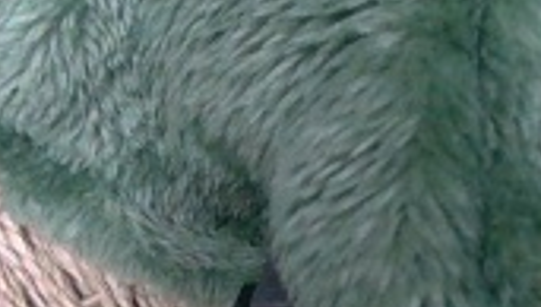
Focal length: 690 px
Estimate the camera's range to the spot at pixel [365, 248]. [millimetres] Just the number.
69
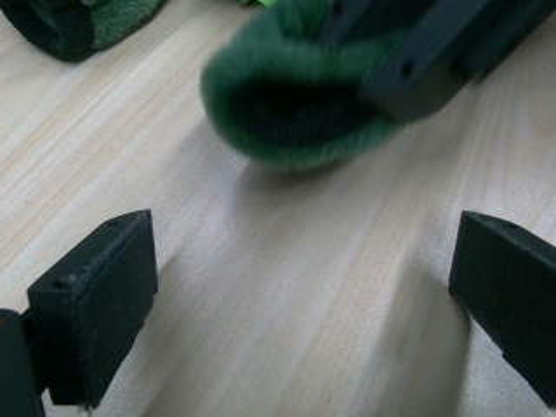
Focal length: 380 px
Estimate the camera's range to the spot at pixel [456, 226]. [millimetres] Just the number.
113
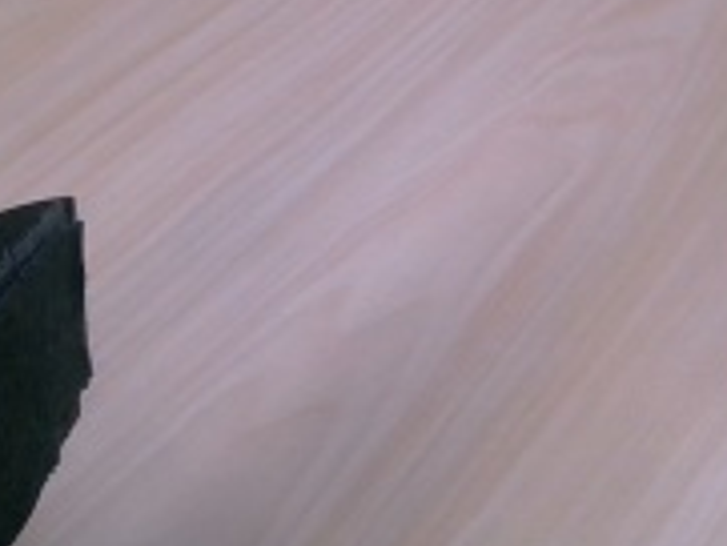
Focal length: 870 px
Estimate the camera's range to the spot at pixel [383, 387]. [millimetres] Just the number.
255
